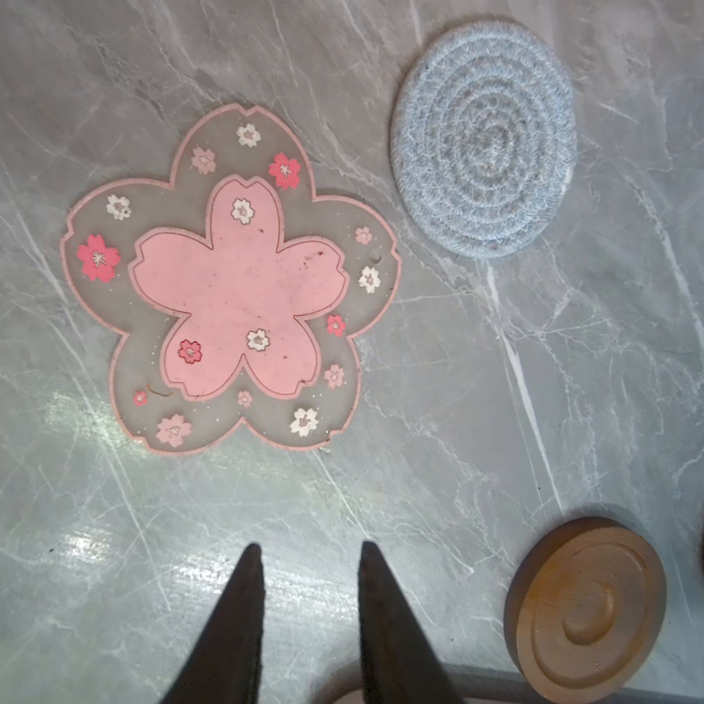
Would the gripper still be short of the grey coaster at 484,117 after advancing 200 millimetres in the direction it points? Yes or no?
Answer:
No.
how much to nudge the hand left or right for the brown ringed coaster at 589,587
(in millimeters)
Answer:
170 right
Side offset from my fingertips to the grey coaster at 484,117? (in millimeters)
Answer:
86 right
Would a 200 millimetres advance of the TCP along its approach vector fall short of the brown ringed coaster at 589,587? Yes or no?
Answer:
No.
Which vertical way does the arm shift, in its camera's picture, to aim straight at the grey coaster at 484,117?
Answer:
up
